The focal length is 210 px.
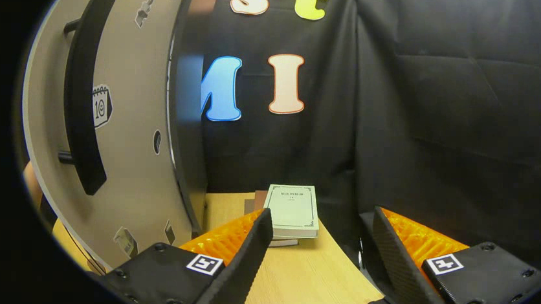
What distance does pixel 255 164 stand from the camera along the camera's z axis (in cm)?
87.7

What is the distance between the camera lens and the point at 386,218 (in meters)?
0.116

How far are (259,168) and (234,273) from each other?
806 mm

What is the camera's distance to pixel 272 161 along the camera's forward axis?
885mm

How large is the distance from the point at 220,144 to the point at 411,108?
0.757 m

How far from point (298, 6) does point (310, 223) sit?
3.210 feet

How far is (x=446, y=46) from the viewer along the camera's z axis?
41.1 cm

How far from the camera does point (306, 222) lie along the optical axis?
19.37 inches

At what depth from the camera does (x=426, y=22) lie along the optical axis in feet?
1.452

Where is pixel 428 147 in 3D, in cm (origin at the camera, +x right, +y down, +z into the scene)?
(54.1, -0.2, 56.2)

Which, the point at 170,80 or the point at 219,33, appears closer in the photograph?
the point at 170,80

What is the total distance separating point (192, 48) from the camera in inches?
16.64

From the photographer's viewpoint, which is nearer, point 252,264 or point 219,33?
point 252,264

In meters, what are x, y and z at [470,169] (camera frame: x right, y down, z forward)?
(0.627, 0.098, 0.430)

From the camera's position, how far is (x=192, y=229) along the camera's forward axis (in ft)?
1.516

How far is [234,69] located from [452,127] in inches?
33.06

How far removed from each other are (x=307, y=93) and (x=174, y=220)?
2.396 feet

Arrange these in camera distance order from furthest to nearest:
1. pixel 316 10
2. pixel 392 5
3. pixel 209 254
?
pixel 316 10, pixel 392 5, pixel 209 254

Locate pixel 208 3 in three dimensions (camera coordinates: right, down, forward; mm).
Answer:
(-223, -469, 440)

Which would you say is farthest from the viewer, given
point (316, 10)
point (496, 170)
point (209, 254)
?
point (316, 10)

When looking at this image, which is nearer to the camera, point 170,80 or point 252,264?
point 252,264

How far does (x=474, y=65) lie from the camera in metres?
0.347

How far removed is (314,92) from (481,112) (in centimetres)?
66.6
